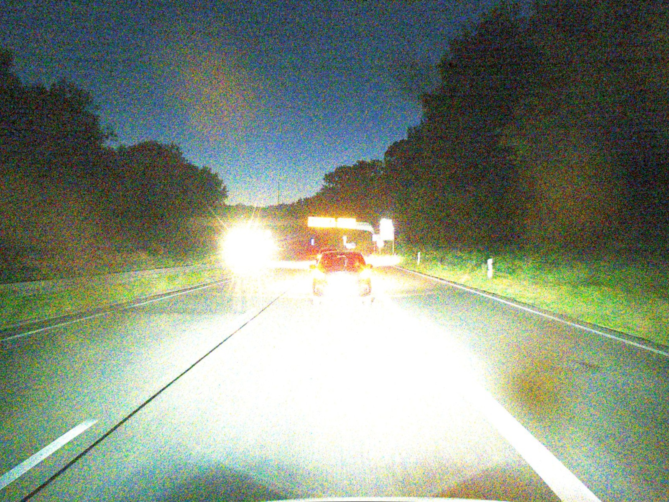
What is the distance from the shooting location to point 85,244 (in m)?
63.2

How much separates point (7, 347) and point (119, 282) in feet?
36.7

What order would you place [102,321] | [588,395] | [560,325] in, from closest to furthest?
[588,395], [560,325], [102,321]

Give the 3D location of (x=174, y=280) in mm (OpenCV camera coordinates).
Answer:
(-6582, 1152, 28121)

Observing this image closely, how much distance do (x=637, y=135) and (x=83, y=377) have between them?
56.5 ft

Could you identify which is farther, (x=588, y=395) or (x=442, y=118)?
(x=442, y=118)

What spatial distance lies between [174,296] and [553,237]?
1481cm

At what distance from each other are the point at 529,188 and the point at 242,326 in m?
23.8

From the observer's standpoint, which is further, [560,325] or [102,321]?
[102,321]

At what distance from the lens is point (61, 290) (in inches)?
687

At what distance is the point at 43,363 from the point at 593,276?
58.8ft

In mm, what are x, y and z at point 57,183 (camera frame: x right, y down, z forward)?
(-24705, -5758, 61188)

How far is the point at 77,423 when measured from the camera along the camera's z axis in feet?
20.1

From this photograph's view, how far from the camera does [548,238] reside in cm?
2798

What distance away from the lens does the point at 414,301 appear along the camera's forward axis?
19.8m

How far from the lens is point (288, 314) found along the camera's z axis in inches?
651

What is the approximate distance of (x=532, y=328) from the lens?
13236 mm

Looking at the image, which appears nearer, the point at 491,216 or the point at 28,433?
the point at 28,433

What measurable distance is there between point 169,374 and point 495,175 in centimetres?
3130

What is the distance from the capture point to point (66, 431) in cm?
582

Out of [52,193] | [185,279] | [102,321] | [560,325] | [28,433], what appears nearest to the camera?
[28,433]

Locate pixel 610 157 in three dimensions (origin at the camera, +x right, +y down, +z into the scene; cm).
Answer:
(864, -281, 2085)

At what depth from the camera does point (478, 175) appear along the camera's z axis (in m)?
37.4
